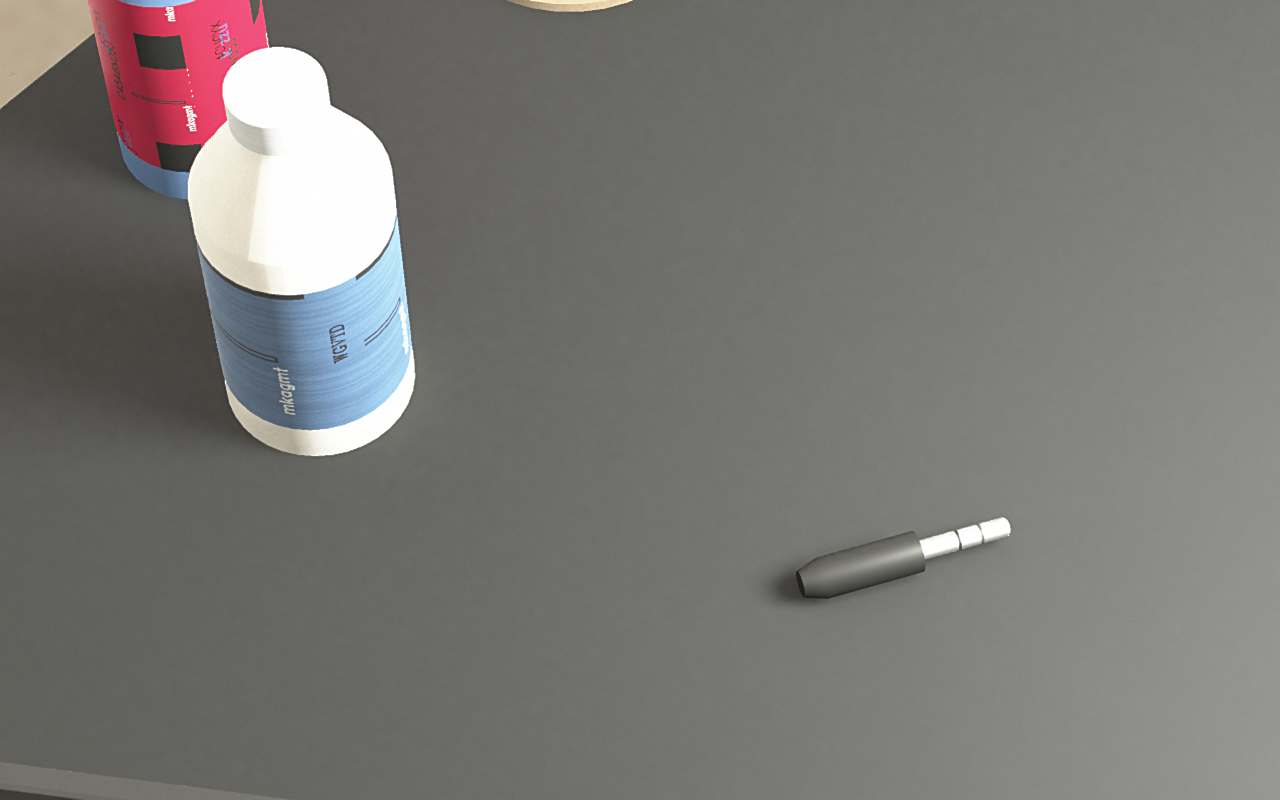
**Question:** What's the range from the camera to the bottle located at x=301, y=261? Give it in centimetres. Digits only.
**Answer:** 95.7

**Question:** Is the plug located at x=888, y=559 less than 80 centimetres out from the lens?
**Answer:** No

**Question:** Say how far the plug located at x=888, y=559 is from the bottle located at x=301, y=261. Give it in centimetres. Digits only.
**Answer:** 20.4

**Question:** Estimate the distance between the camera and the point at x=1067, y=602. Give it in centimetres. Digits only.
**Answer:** 101.0

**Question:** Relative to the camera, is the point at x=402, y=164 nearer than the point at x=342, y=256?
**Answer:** No

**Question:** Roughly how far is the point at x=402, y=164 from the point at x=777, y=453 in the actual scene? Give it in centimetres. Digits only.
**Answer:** 17.2

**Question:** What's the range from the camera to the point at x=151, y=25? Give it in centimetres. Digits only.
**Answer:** 102.7

